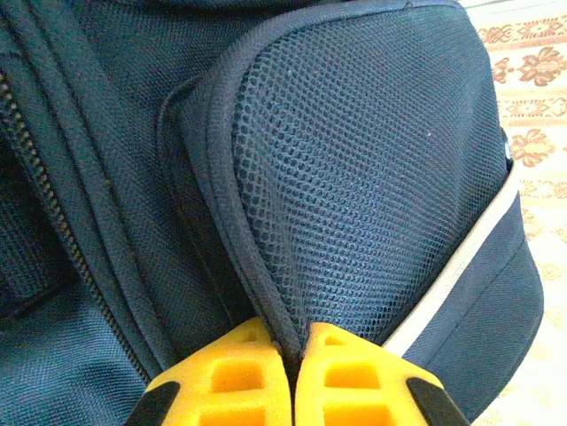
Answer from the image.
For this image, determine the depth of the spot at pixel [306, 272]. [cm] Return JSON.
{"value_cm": 8.8}
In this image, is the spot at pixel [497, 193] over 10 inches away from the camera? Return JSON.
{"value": false}
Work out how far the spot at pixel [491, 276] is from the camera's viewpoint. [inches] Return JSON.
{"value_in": 6.2}
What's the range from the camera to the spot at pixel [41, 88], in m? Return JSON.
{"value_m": 0.071}
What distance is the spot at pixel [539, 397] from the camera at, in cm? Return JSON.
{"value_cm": 57.5}
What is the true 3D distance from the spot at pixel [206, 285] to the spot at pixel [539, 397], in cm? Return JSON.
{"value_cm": 71.9}
